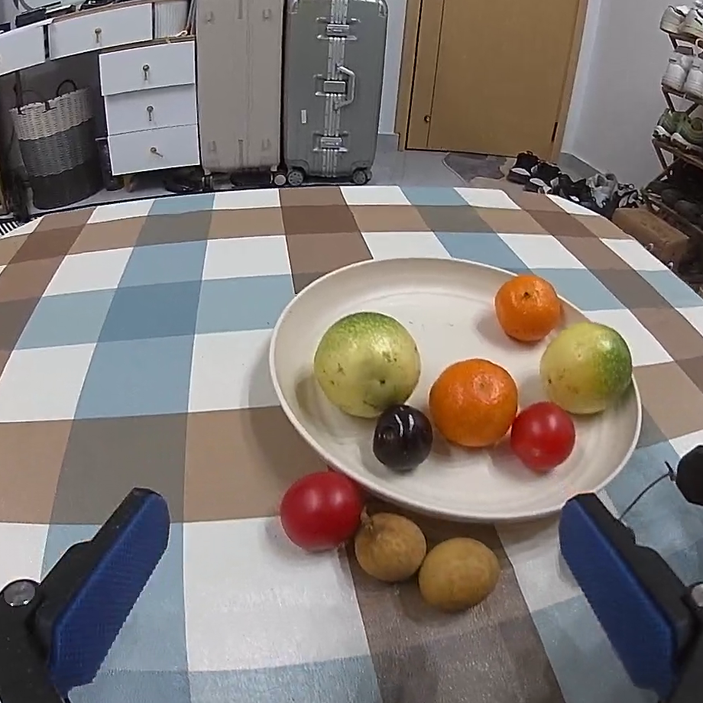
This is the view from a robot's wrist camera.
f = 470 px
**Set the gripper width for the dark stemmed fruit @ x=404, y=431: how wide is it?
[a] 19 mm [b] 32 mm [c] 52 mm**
b

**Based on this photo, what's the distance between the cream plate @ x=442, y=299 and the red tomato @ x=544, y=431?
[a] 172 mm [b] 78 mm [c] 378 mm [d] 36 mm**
a

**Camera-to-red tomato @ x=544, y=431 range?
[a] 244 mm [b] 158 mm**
a

